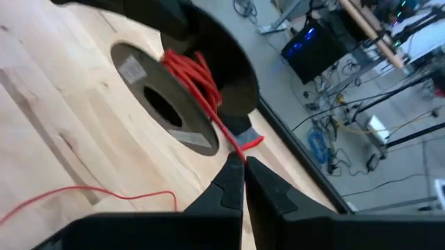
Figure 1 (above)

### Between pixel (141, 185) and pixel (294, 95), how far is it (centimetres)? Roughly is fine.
207cm

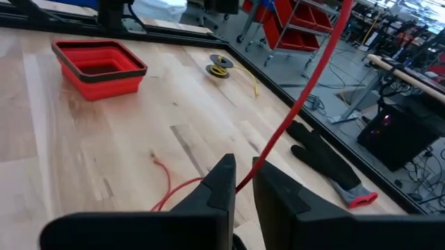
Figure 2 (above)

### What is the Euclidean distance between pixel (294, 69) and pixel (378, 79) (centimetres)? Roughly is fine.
143cm

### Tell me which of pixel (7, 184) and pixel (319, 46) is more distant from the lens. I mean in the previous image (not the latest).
pixel (319, 46)

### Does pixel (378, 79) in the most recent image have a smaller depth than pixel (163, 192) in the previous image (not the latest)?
no

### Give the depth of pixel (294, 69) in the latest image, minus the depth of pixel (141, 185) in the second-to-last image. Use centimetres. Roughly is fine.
323cm

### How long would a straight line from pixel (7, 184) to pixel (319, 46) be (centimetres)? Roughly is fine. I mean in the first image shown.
243cm

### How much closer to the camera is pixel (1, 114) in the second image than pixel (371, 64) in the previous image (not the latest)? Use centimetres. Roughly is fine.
187cm

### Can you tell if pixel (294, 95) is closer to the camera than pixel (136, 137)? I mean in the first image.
no

